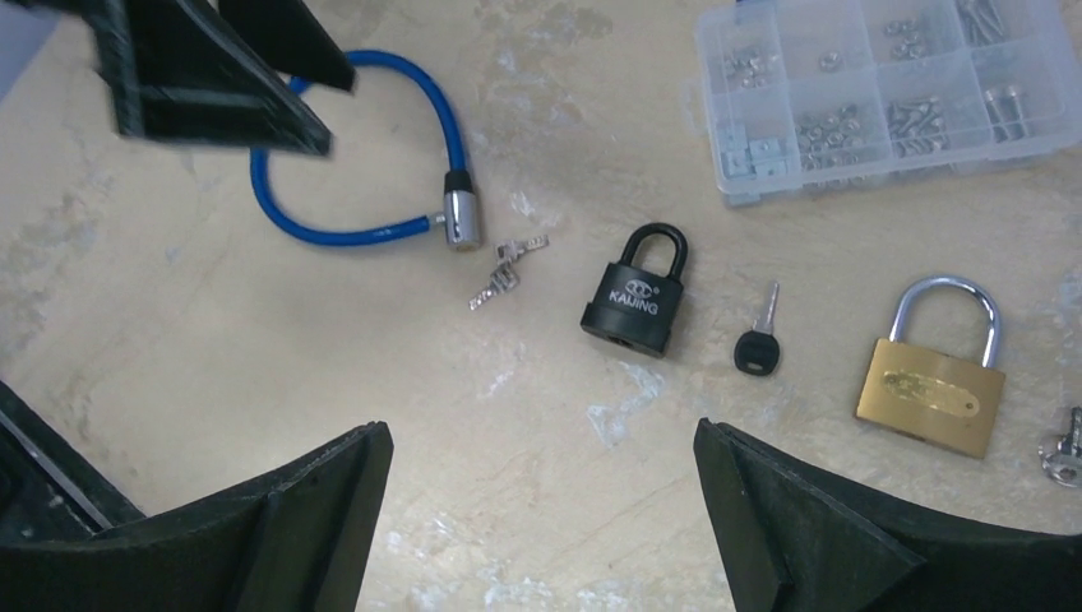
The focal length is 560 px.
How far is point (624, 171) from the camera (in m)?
0.41
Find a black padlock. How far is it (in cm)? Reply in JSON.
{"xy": [629, 315], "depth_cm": 35.1}
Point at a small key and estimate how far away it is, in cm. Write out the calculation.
Position in the image: (502, 279)
Edges: (470, 304), (513, 271)
Apparent size = √((513 − 470)² + (304 − 271)²) = 54 px
True size ≈ 4.0 cm
Distance = focal length × true size / apparent size = 560 × 4.0 / 54 = 41.5 cm
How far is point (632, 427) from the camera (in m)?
0.36
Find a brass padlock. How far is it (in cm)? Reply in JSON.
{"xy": [929, 395], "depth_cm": 31.0}
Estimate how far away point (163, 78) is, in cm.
23.4
